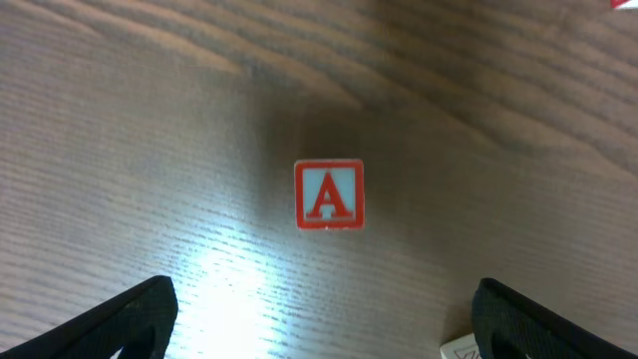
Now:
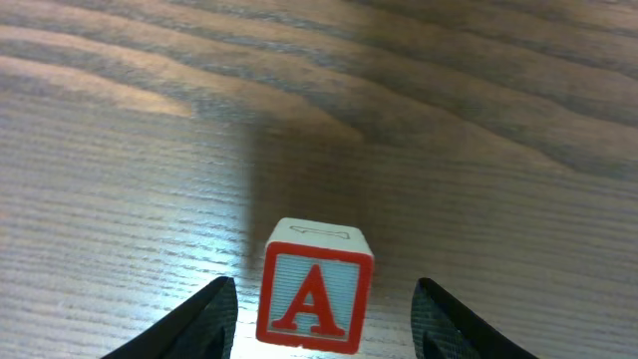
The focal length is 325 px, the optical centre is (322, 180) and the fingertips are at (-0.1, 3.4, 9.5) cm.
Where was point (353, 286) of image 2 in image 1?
[351, 184]
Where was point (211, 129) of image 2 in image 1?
[260, 87]
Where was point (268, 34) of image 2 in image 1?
[306, 28]
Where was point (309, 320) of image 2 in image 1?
[329, 209]
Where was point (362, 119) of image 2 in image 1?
[363, 93]
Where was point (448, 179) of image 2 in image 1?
[416, 141]
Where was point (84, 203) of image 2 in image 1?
[162, 127]
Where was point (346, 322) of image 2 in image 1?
[352, 207]
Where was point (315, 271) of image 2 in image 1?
[328, 176]
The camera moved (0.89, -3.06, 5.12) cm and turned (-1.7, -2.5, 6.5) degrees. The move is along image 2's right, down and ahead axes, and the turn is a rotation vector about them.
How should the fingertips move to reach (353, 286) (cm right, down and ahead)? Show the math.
Same point in image 1: (351, 184)
Lens distortion: small
With the camera's turn undone = (351, 184) rotated by (1.7, 2.5, -6.5) degrees = (365, 170)
Disparity in y = 170 - 286 = -116 px
Pixels from centre = 170 - 180 = -10 px
Depth = (focal length * move down - pixels from centre * move ahead) / disparity = (325 * (-3.06) - (-10) * 5.12) / (-116) = (-994.5 - (-51.2)) / (-116) = -943.3 / (-116) = 8.1 cm
Right of the camera = (x - centre x) * depth / focal length = (353 - 322) * 8.1 / 325 = 0.8 cm
Down from the camera = (y - centre y) * depth / focal length = (286 - 180) * 8.1 / 325 = 2.6 cm
Offset = (right, down, depth) - fingertips = (0.8, 2.6, 8.1) - (-0.1, 3.4, 9.5) = (0.9, -0.8, -1.4) cm
Between the fingers? maybe
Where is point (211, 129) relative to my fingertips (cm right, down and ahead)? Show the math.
Same point in image 1: (260, 87)
Lens distortion: small
With the camera's turn undone = (260, 87) rotated by (1.7, 2.5, -6.5) degrees = (263, 84)
Disparity in x = 263 - 211 = 52 px
Pixels from centre = 263 - 322 = -59 px
Depth = (focal length * move right - pixels from centre * move ahead) / disparity = (325 * 0.89 - (-59) * 5.12) / 52 = (289.25 - (-302.08)) / 52 = 591.33 / 52 = 11.4 cm
Right of the camera = (x - centre x) * depth / focal length = (211 - 322) * 11.4 / 325 = -3.9 cm
Down from the camera = (y - centre y) * depth / focal length = (129 - 180) * 11.4 / 325 = -1.8 cm
Offset = (right, down, depth) - fingertips = (-3.9, -1.8, 11.4) - (-0.1, 3.4, 9.5) = (-3.8, -5.2, 1.9) cm
Between the fingers? no
